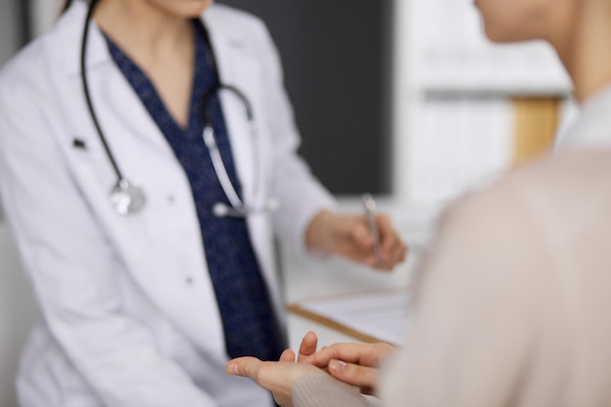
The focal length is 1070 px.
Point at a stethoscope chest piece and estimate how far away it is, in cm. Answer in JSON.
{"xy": [127, 197], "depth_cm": 133.9}
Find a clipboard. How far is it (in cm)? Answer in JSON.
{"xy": [361, 313], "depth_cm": 133.4}
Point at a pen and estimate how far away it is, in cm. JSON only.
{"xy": [372, 223], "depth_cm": 143.3}
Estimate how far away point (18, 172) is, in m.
1.327
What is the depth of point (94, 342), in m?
1.303
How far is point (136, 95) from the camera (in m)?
1.403
